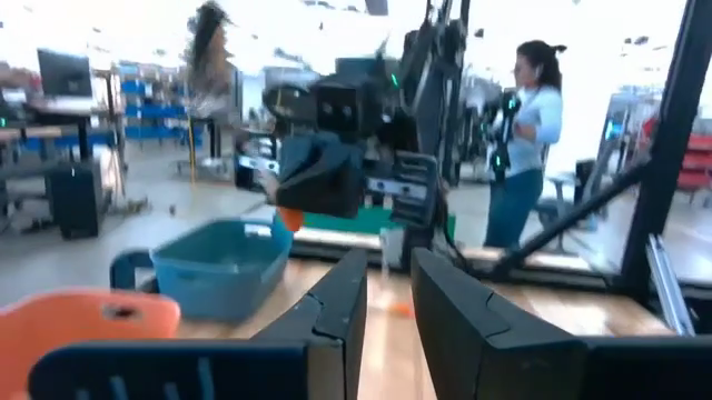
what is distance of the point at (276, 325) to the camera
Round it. 6 centimeters
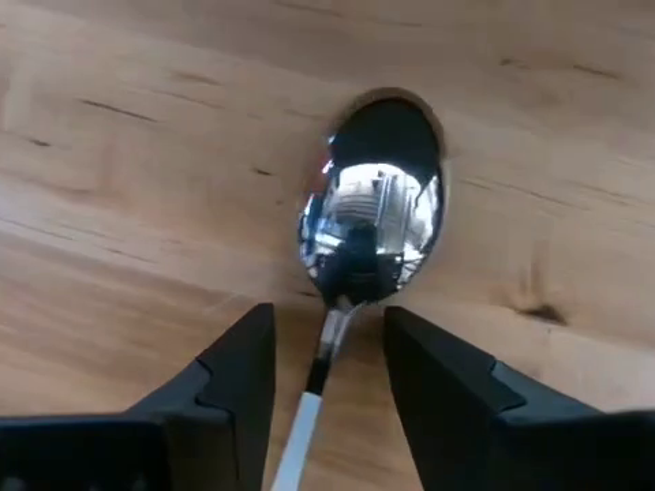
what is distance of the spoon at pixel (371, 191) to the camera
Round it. 10 centimeters
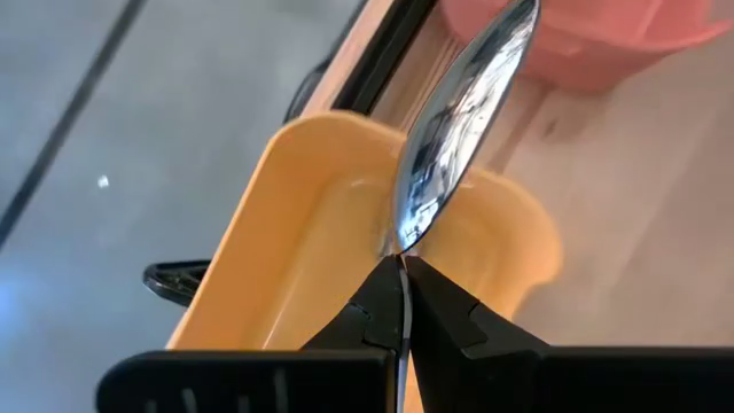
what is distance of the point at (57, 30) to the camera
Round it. 144 centimeters
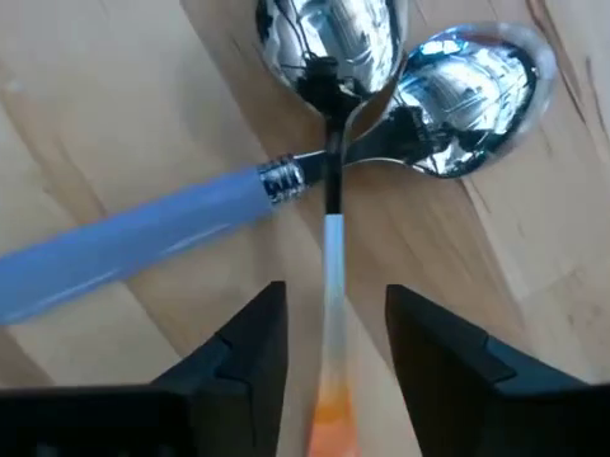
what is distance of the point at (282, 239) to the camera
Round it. 11 centimeters
